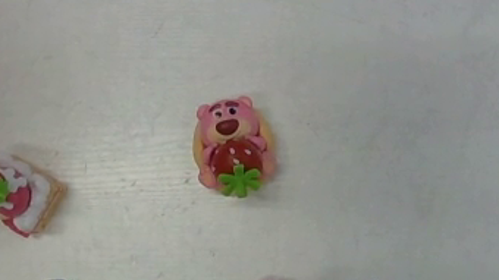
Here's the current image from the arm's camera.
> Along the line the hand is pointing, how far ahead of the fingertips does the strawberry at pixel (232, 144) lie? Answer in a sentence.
The fingertips would draw even with the strawberry at pixel (232, 144) after a forward move of 158 millimetres.
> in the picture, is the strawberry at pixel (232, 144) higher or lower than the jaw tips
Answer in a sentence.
In the picture, the strawberry at pixel (232, 144) appears higher than the jaw tips.
